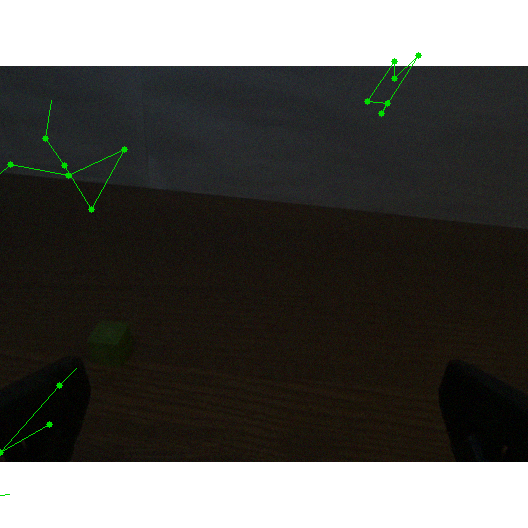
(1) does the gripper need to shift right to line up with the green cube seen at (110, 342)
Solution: No.
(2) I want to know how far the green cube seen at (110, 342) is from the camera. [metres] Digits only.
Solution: 0.292
